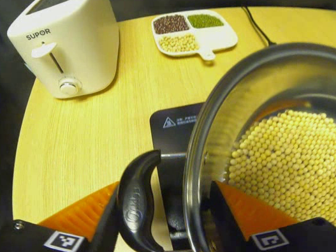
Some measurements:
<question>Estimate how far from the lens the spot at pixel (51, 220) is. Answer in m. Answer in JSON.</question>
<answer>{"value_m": 0.088}</answer>
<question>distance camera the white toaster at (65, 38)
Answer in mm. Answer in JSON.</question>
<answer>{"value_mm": 193}</answer>
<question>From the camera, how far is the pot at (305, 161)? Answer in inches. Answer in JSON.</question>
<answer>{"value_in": 6.8}</answer>
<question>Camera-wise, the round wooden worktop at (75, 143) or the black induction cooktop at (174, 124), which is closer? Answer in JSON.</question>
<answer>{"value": "black induction cooktop"}</answer>
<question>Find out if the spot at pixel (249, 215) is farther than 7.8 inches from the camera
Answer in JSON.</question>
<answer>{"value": false}</answer>
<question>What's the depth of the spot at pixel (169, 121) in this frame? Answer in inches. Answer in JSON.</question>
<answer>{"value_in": 8.5}</answer>
